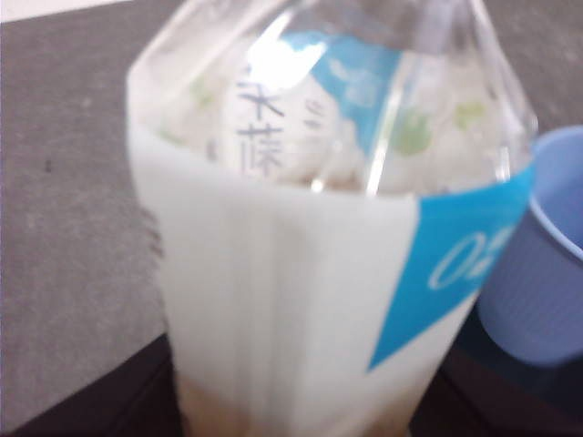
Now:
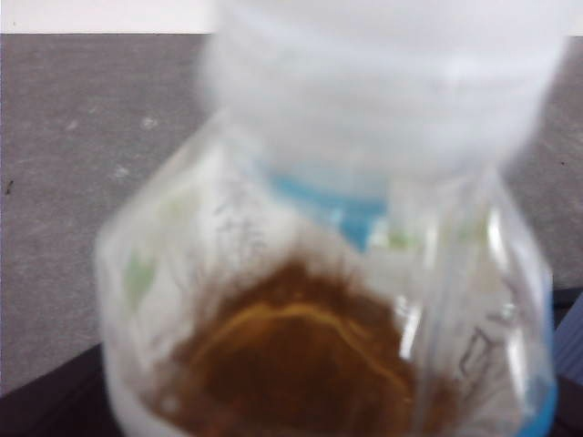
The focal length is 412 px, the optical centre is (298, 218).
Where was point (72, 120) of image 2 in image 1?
[85, 97]
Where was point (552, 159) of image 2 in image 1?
[531, 66]
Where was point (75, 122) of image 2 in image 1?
[88, 99]
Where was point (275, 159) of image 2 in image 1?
hidden
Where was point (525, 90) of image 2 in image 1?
out of view
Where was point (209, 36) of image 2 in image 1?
out of view
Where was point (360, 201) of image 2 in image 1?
hidden
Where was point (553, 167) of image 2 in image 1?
[532, 73]
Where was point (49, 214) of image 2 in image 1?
[87, 184]
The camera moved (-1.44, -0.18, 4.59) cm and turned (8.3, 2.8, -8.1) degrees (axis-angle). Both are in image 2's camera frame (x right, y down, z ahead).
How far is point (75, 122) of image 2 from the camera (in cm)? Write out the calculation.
Same point in image 1: (88, 99)
Lens distortion: small
Without the rotation = (88, 99) rotated by (-8.3, -2.8, 8.1) degrees = (85, 130)
Shift in x = 85 − 75 = 10 px
Pixels from centre = 85 − 298 = -213 px
Depth = (focal length × move right − pixels from centre × move ahead) / shift = (412 × (-1.44) − (-213) × 4.59) / 10 = (-593.28 − (-977.67)) / 10 = 384.39 / 10 = 38.4 cm
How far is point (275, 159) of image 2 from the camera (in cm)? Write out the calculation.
Same point in image 1: hidden, so can't triangulate
Depth ≈ 36.5 cm
